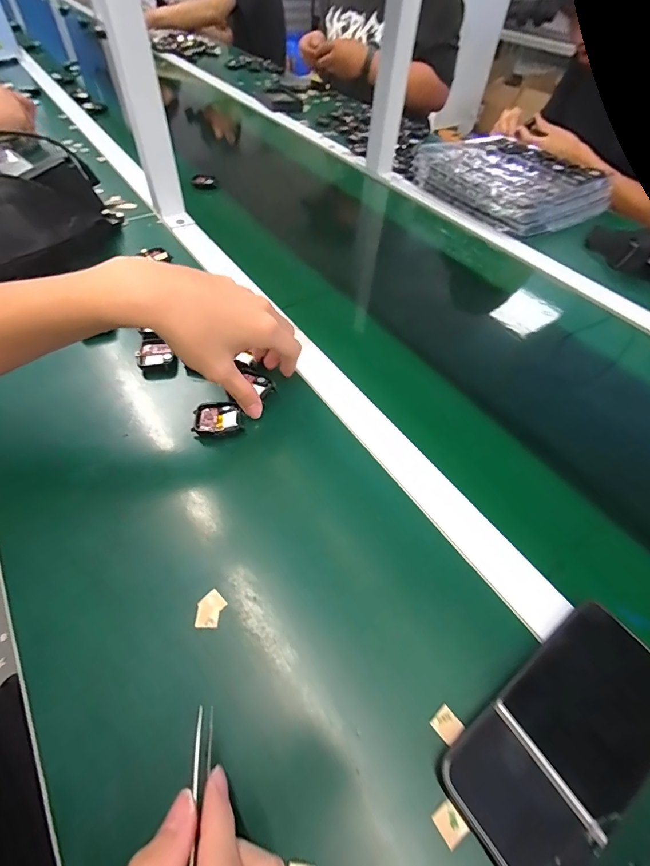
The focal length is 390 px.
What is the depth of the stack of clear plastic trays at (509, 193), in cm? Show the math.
Edges: (418, 147), (595, 217)
Physical size ~ 36.9 cm
Size in pixels = sqrt((595 - 418)**2 + (217 - 147)**2) = 190 px
Distance = focal length * physical size / size in pixels = 390 * 36.9 / 190 = 75.7 cm
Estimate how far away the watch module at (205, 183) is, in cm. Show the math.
Edges: (190, 182), (217, 182)
Physical size ~ 5.0 cm
Size in pixels = 217 - 190 = 27 px
Distance = focal length * physical size / size in pixels = 390 * 5.0 / 27 = 72.2 cm
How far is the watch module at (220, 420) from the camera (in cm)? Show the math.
Edges: (191, 427), (242, 427)
Physical size ~ 4.9 cm
Size in pixels = 242 - 191 = 51 px
Distance = focal length * physical size / size in pixels = 390 * 4.9 / 51 = 37.5 cm
